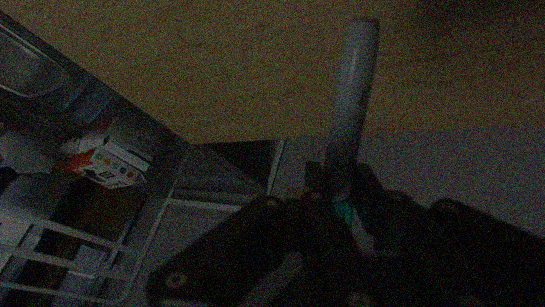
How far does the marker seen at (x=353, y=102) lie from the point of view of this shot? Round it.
Roughly 5in.
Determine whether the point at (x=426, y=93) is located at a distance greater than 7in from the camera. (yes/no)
Yes.
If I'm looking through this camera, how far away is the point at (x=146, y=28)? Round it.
The depth is 17in.
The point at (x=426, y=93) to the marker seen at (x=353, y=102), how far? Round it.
I'd say 13in.
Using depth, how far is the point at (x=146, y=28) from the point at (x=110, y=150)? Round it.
Straight line: 28in.
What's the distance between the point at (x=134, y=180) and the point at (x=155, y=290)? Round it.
That's roughly 44in.
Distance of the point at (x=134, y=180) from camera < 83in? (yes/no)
Yes.
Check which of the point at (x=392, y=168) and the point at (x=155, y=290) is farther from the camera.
It would be the point at (x=392, y=168).
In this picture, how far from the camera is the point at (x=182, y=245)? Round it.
About 48in.
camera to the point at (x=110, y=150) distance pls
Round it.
That's 41in.
